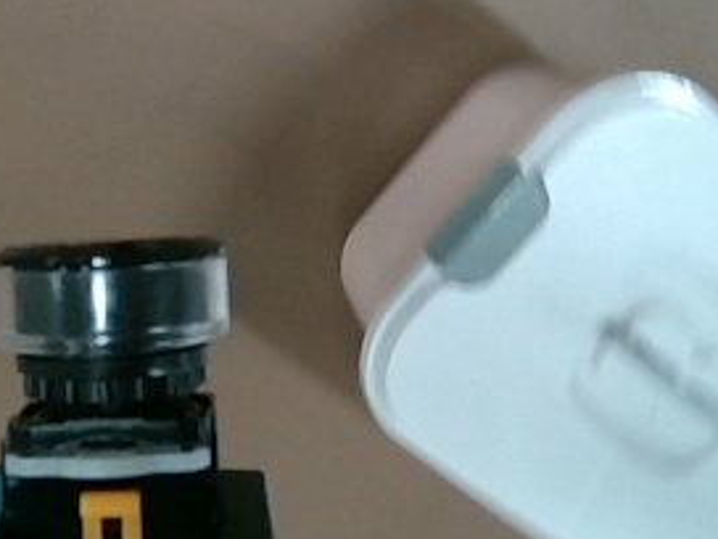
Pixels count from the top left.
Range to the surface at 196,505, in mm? 143mm
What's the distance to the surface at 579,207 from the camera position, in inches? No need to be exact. 22in
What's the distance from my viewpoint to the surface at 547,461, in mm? 617mm
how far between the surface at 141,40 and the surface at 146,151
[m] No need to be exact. 0.07m
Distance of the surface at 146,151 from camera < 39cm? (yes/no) no
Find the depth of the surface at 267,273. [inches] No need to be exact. 27in
